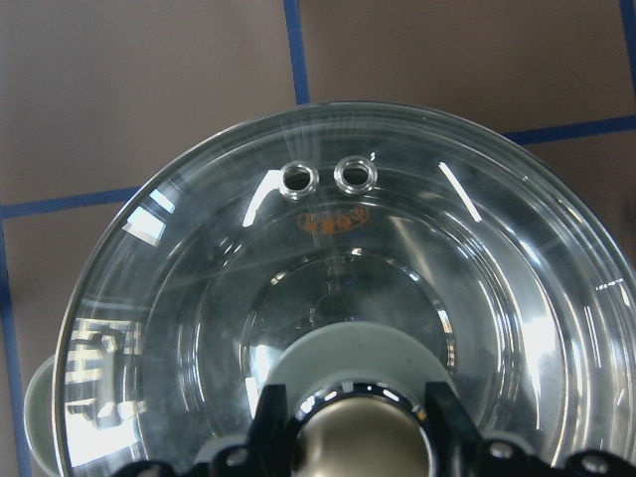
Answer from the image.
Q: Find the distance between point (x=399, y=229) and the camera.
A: 25.6 cm.
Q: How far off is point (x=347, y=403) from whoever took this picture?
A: 13.2 cm.
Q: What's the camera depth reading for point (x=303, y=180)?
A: 22.9 cm.
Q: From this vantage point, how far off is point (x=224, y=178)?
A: 21.2 cm.
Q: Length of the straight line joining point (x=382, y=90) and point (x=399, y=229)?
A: 12.6 cm.
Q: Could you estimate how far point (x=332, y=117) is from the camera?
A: 20.3 cm.
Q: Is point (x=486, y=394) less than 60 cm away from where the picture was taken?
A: Yes.
